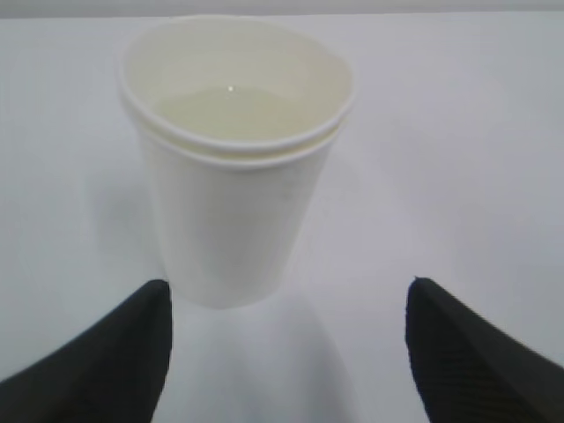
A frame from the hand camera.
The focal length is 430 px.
depth to the surface at 73,61: 26.7 cm
estimated 3D distance, the surface at 324,177 to the surface at 430,221: 5.5 cm
measured depth of the surface at 324,177: 22.1 cm
further back: the surface at 231,316 or the surface at 496,100: the surface at 496,100
